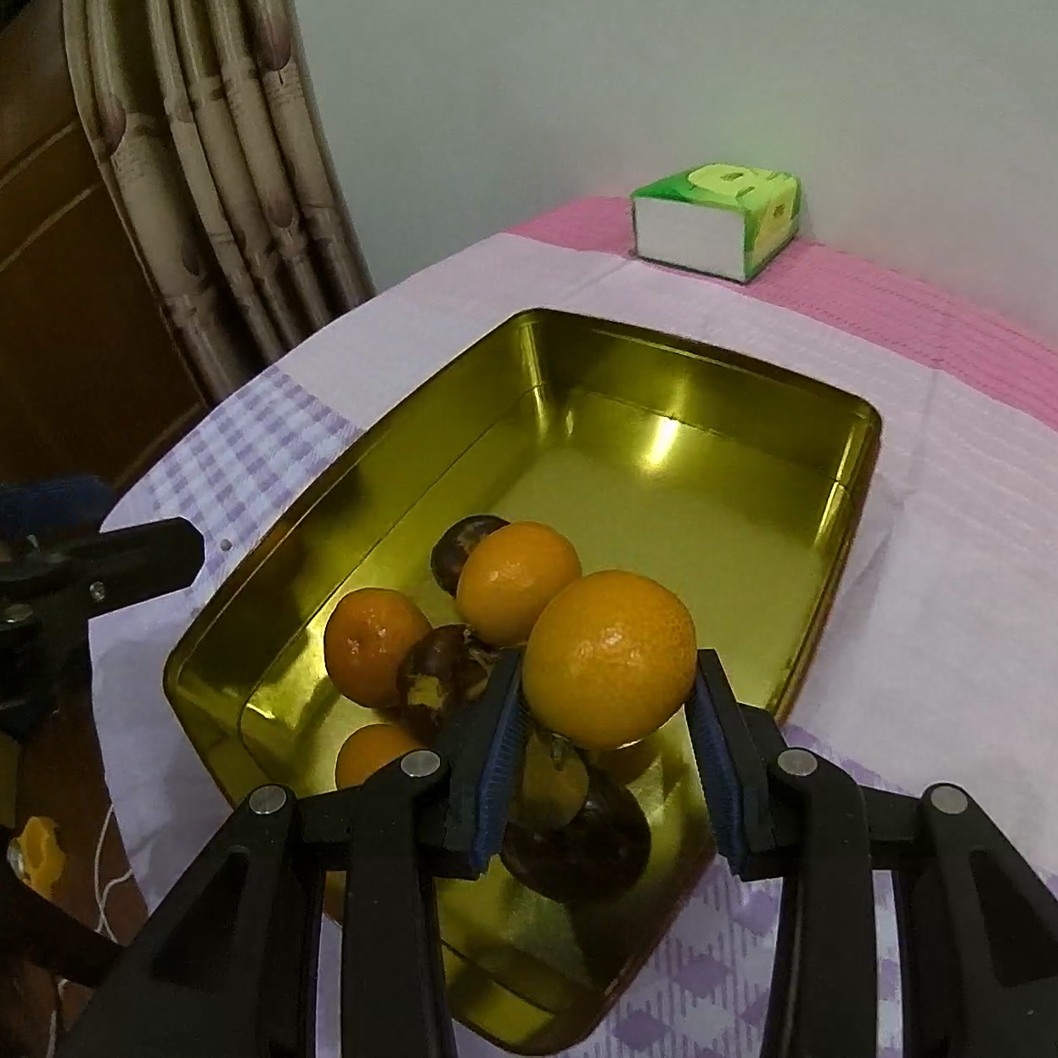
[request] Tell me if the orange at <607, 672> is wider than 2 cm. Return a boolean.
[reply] True
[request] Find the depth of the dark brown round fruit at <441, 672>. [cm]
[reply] The depth is 14.3 cm.
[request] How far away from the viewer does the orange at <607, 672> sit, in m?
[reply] The depth is 0.097 m.
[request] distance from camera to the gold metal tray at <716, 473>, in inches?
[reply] Roughly 8.9 in from the viewpoint.
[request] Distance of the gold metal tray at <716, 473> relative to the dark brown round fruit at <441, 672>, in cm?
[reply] About 14.3 cm.
